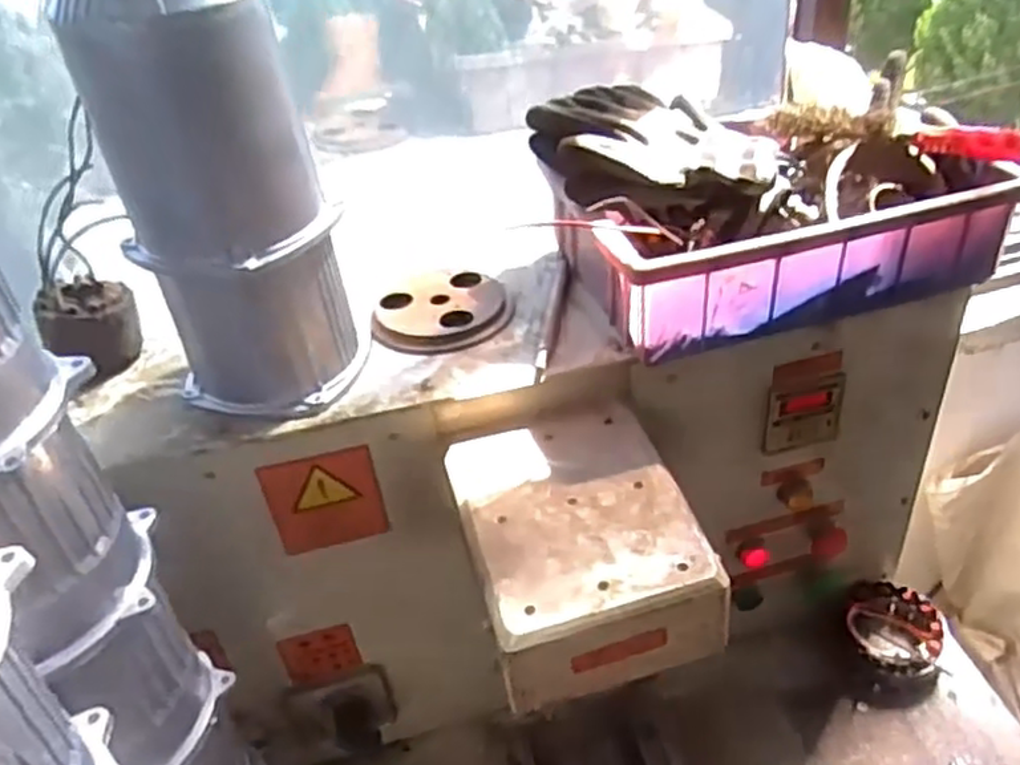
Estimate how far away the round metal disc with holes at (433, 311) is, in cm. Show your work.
Edge pixels: (371, 322), (511, 301)
Actual span ≈ 12.2 cm
Apparent span = sqrt((511 - 371)^2 + (322 - 301)^2) = 142 px
Focal length ≈ 850 px
Distance from the camera = focal length * actual span / apparent span = 850 * 12.2 / 142 = 73.0 cm
